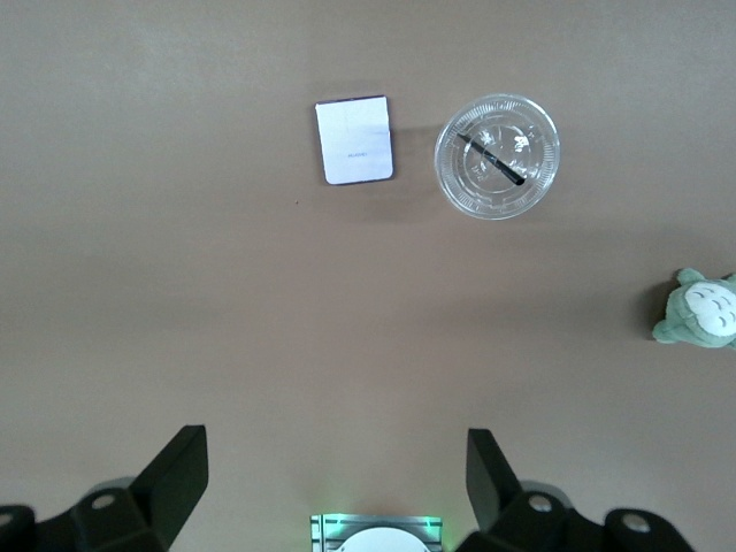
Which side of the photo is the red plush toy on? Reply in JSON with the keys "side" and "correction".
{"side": "right", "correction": "The plush toy is pale green with a white patch, not red."}
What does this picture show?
A plain greyish-beige surface seen from above holds a white rectangular object, a clear round dish with a dark stick-like item, and a green plush toy, with black gripper parts at the bottom edge.
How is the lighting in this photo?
The lighting is soft and fairly even, with faint shadows beside the objects.
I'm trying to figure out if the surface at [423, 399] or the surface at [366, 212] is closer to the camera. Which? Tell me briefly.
The surface at [366, 212] is closest.
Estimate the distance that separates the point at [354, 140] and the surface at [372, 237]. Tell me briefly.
My estimate is 110 millimetres.
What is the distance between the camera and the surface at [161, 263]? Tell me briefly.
534 millimetres, roughly.
